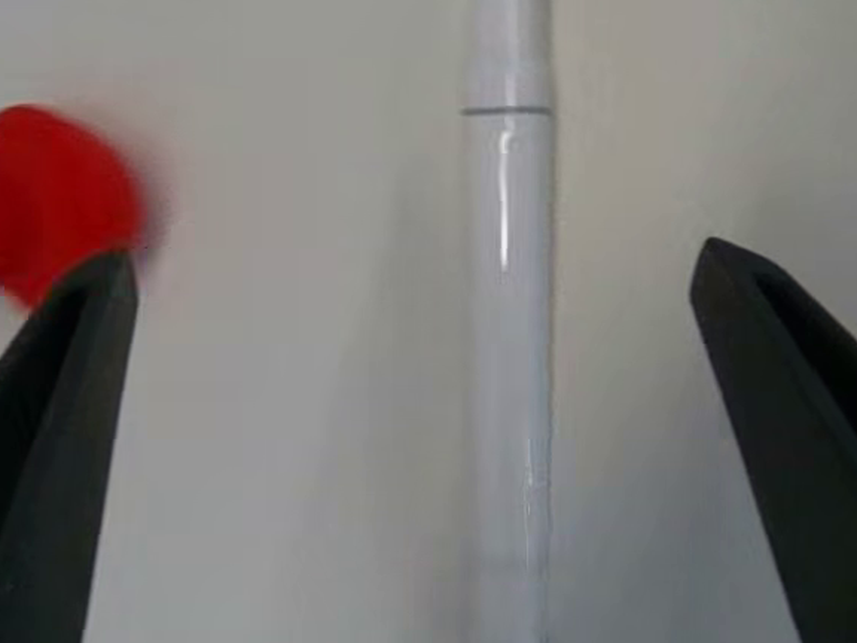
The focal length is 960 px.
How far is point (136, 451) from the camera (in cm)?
24.9
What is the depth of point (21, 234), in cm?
21.3
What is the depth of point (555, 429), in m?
0.205
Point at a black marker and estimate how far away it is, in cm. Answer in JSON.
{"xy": [509, 293], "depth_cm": 20.4}
